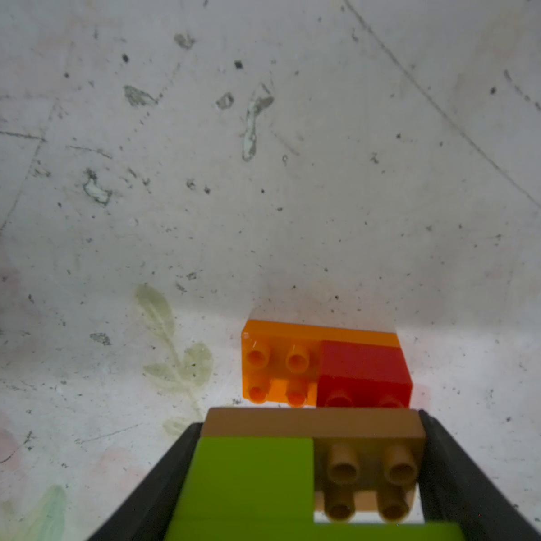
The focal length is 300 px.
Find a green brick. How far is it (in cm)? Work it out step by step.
Location: (250, 476)
Opposite edges: (186, 478), (313, 479)
Size in pixels = √((313 − 186)² + (479 − 478)²) = 127 px
True size ≈ 3.1 cm
Distance = focal length × true size / size in pixels = 300 × 3.1 / 127 = 7.3 cm
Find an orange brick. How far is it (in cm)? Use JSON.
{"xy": [281, 348], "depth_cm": 12.1}
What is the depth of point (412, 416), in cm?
9.0
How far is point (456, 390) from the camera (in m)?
0.133
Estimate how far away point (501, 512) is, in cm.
6.0
